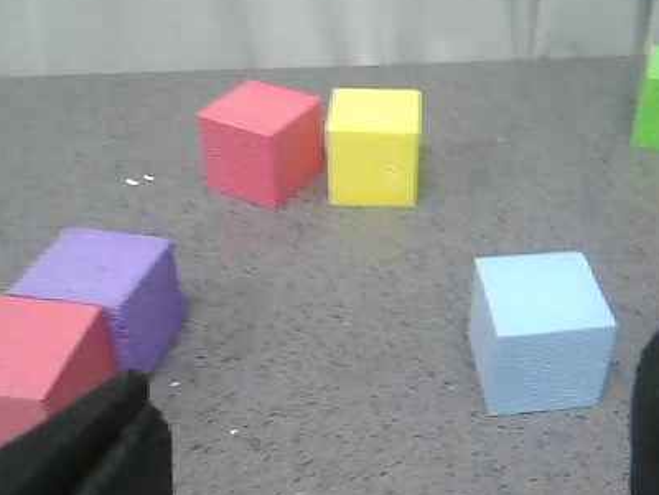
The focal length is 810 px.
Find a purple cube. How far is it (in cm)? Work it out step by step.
Location: (119, 271)
Endpoints: (52, 242), (180, 327)
Apparent span = √((180 - 52)² + (327 - 242)²) = 154 px
Real span ≈ 8.0 cm
Depth = focal length · real span / apparent span = 810 · 8.0 / 154 = 42.1 cm
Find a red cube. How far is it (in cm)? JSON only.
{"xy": [17, 358], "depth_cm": 36.3}
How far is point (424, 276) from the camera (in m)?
0.51
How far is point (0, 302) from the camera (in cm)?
39.0
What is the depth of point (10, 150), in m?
0.62
